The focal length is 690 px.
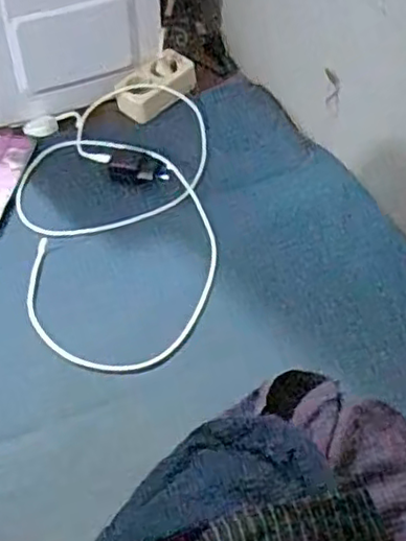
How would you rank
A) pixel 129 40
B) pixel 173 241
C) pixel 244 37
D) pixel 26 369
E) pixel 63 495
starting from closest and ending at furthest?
1. pixel 63 495
2. pixel 26 369
3. pixel 173 241
4. pixel 129 40
5. pixel 244 37

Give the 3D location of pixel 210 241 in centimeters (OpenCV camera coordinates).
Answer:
(0.8, -3.3, 78.3)

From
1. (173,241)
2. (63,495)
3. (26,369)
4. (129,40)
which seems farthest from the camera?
(129,40)

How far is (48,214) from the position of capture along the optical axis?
0.812 metres

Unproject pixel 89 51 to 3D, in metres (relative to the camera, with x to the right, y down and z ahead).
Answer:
(-0.156, -0.300, 0.929)

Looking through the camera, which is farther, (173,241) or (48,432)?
(173,241)

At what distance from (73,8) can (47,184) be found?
222mm

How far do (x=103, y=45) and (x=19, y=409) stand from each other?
1.704ft

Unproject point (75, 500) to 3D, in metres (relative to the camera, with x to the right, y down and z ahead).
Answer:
(-0.109, 0.196, 0.587)

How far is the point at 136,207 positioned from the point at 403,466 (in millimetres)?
409

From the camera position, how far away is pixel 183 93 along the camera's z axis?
3.165 ft

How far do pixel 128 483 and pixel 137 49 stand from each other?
1.917ft

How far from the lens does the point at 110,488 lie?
0.594 meters

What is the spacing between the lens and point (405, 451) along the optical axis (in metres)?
0.574

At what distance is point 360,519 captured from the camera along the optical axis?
0.495 m

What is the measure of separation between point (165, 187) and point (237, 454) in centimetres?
37.2

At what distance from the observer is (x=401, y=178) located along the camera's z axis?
775mm

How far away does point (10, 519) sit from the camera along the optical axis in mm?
572

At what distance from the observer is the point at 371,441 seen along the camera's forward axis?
1.902 ft

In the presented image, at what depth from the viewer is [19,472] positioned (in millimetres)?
593

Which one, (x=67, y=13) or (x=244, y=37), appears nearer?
(x=67, y=13)

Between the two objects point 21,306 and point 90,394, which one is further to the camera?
point 21,306

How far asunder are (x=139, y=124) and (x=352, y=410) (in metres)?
0.519
